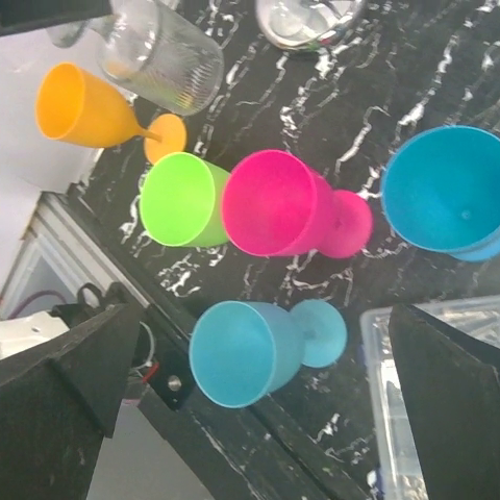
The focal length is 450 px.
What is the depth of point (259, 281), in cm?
54.2
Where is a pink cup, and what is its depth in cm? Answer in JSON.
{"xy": [288, 218], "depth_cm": 43.8}
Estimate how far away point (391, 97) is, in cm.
47.3
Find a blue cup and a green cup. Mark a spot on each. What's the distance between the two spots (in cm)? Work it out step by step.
Blue cup: at (256, 341), depth ≈ 43.0 cm
Green cup: at (180, 197), depth ≈ 43.8 cm
Difference across the image ≈ 15.6 cm
Depth difference = 43.8 − 43.0 = 0.8 cm
Total distance = √(difference across the image² + depth difference²) = √(15.6² + 0.8²) = 15.6 cm
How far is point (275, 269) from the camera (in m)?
0.53
